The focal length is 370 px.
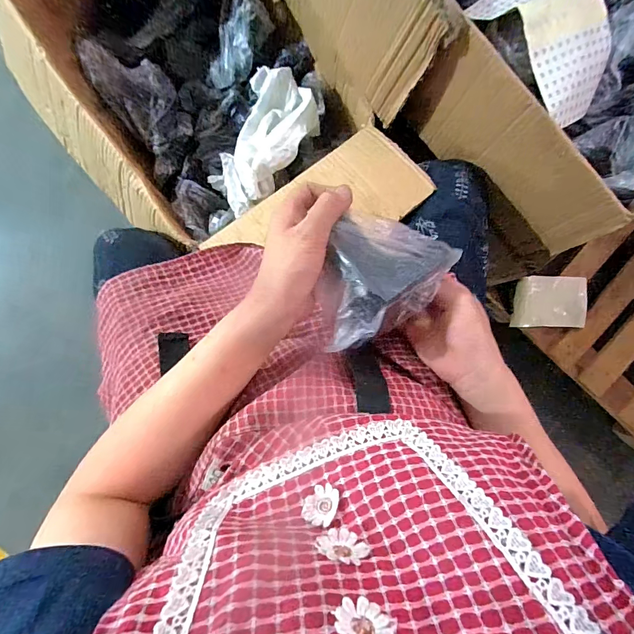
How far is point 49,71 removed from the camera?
59.4 centimetres

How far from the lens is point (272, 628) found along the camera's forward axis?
5.88 inches

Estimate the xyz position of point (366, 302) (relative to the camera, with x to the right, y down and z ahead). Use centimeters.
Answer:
(4.3, -1.1, 30.5)

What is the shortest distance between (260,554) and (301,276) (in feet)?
0.670

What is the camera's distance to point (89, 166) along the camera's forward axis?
0.688 m

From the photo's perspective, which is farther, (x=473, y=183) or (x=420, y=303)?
(x=473, y=183)

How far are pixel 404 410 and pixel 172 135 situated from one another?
26.13 inches

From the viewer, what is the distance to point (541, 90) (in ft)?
1.520

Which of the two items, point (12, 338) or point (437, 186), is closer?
point (437, 186)

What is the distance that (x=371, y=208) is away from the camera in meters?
0.536

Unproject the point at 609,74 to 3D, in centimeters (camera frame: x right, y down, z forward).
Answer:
(40.8, -33.3, 50.6)

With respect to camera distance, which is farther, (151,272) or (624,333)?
(624,333)

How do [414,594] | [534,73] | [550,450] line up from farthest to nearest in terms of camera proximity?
[534,73] → [550,450] → [414,594]

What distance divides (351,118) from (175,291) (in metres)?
0.457

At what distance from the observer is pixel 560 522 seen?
184mm

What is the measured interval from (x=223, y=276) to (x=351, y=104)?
0.384m

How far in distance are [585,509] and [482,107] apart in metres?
0.504

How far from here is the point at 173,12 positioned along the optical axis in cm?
71.4

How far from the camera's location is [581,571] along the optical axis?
0.159 m

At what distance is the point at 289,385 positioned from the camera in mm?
323

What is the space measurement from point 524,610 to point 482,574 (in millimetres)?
21

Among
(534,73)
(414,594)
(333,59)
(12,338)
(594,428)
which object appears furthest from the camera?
(12,338)

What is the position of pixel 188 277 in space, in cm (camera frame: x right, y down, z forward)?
(-16.9, -5.0, 51.7)
